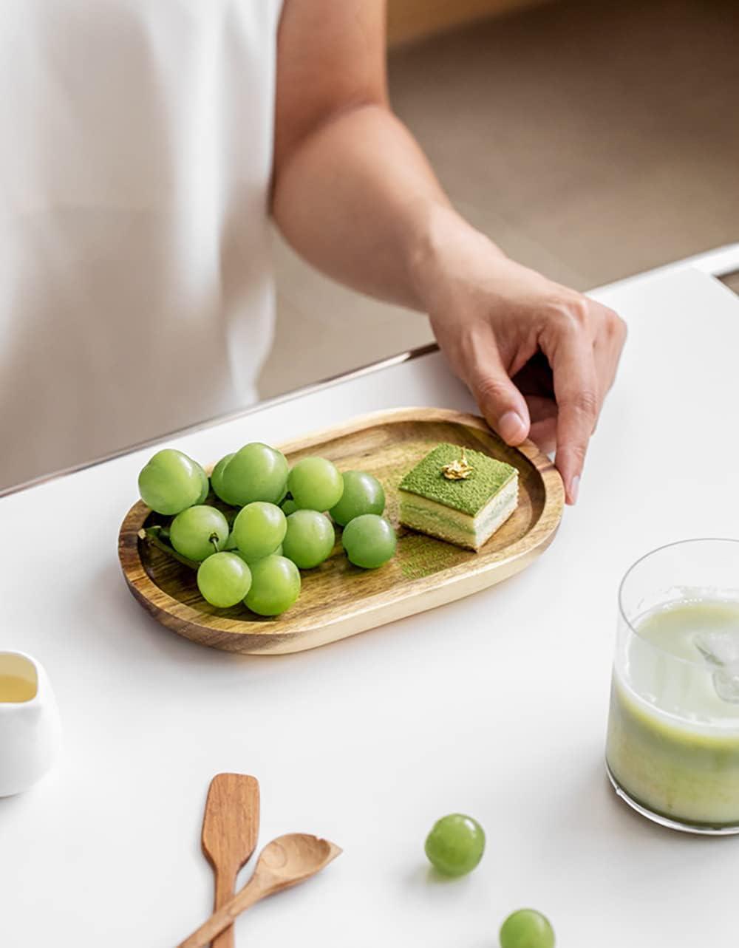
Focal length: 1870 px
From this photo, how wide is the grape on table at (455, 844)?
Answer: 2.5 cm
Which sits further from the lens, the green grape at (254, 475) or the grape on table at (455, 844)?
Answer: the green grape
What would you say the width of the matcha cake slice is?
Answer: 4.8 cm
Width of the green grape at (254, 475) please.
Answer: 2.9 cm
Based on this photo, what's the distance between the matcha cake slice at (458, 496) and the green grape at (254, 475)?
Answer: 9.7 cm
